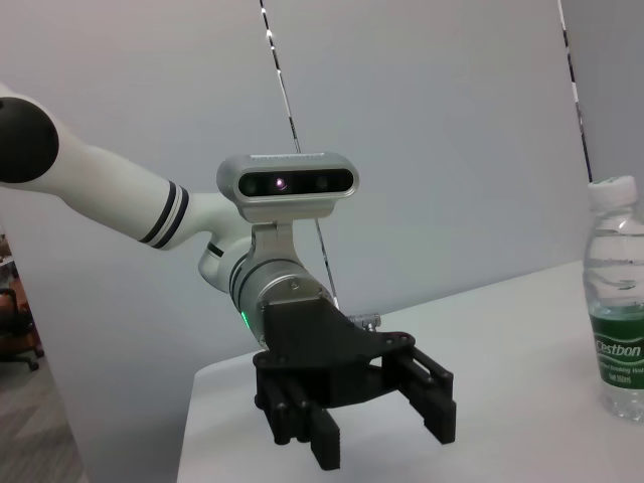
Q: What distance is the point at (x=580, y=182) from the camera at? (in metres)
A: 0.890 metres.
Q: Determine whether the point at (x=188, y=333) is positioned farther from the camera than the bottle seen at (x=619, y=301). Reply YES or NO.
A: YES.
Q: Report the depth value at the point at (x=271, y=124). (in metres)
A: 0.814 metres.
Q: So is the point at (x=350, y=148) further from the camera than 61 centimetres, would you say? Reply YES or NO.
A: YES.
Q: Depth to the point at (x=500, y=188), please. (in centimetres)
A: 87.5 centimetres.
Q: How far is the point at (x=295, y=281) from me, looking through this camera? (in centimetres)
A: 39.9 centimetres.
